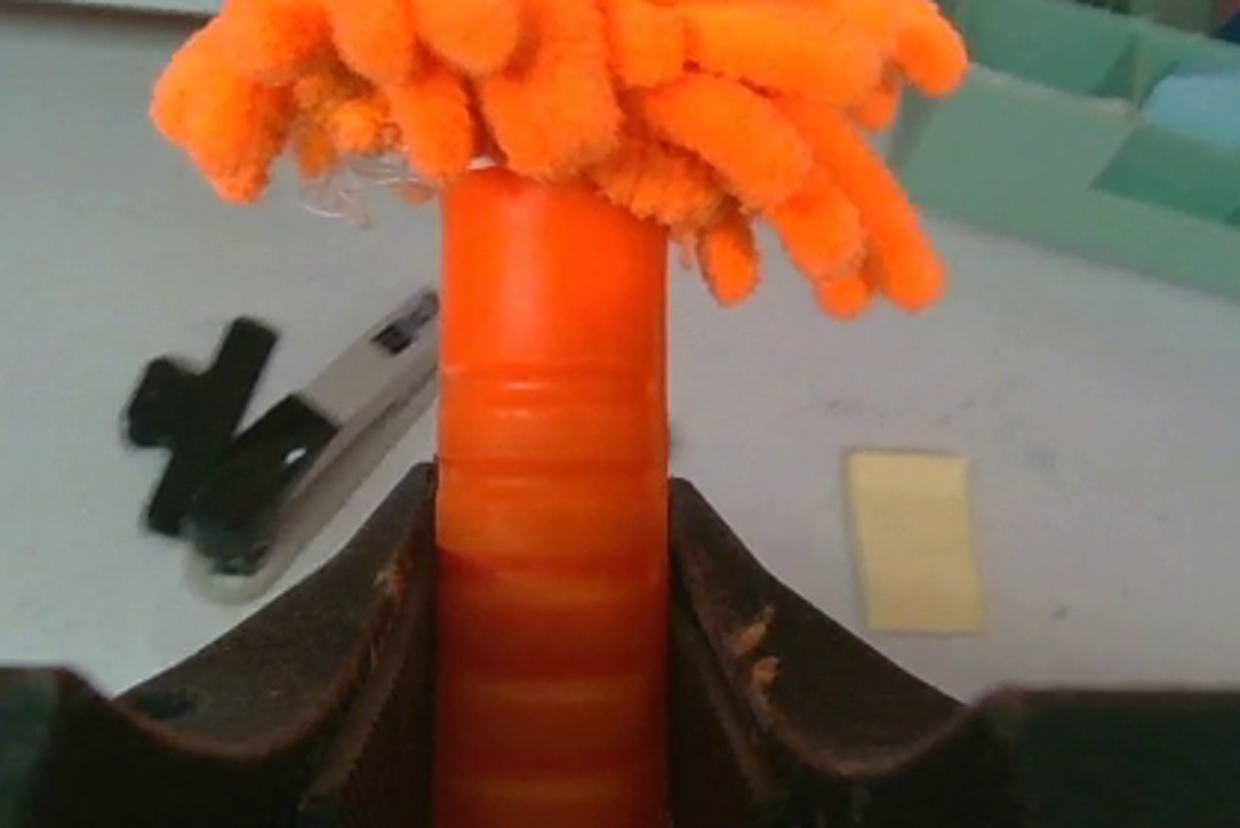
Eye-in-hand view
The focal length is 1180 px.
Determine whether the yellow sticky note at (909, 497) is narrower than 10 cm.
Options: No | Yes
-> Yes
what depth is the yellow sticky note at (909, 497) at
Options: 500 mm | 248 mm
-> 500 mm
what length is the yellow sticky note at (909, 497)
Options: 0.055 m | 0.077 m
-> 0.077 m
